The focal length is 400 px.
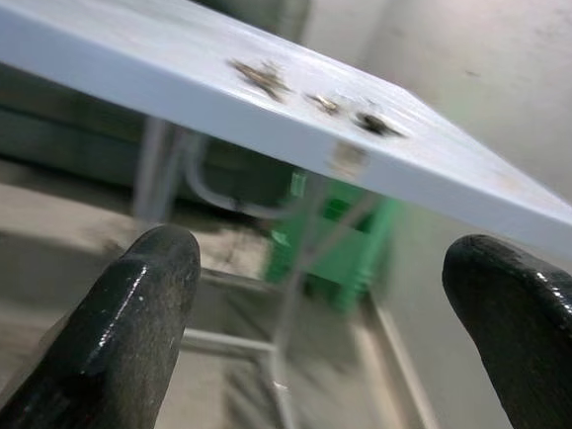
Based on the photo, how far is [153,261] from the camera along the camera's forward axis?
7.7 centimetres

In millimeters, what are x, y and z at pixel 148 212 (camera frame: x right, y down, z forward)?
(-291, -6, 864)

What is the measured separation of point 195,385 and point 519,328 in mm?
994

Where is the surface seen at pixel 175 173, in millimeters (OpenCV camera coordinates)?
(-235, -89, 867)

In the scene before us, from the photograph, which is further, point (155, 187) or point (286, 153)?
point (155, 187)

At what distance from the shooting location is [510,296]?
7.6 centimetres

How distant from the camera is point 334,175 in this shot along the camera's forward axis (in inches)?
15.12

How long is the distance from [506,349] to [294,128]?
30.7 cm

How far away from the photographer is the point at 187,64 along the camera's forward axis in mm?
366

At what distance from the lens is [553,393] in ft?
0.21

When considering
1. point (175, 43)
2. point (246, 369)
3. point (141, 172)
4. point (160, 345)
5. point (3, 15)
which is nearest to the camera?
point (160, 345)

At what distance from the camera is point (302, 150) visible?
0.37m

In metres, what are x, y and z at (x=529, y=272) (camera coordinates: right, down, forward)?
(0.046, 0.011, 0.075)

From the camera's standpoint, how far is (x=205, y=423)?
0.89m

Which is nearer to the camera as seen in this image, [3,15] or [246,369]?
[3,15]

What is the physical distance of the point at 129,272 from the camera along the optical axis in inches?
2.86

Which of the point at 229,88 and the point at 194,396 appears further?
the point at 194,396

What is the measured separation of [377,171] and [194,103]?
18.1cm

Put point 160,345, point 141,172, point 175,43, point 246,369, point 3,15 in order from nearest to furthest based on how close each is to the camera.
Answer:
point 160,345
point 3,15
point 175,43
point 141,172
point 246,369

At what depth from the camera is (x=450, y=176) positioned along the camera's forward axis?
1.317 ft

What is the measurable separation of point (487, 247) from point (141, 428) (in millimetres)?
80

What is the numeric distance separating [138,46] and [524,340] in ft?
1.21

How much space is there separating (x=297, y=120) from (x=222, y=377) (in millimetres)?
826
